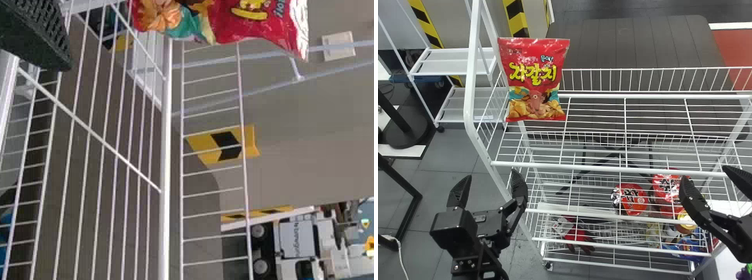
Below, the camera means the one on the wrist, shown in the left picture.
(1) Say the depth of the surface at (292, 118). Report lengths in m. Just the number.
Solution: 1.676
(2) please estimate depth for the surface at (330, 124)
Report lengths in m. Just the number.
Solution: 1.599
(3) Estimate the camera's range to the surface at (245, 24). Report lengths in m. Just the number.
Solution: 0.538
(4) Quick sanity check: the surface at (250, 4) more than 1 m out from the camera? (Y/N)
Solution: N
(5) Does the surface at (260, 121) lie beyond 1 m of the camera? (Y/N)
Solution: Y
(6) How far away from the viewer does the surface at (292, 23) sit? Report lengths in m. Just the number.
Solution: 0.539
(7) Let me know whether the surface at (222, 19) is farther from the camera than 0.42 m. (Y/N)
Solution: Y
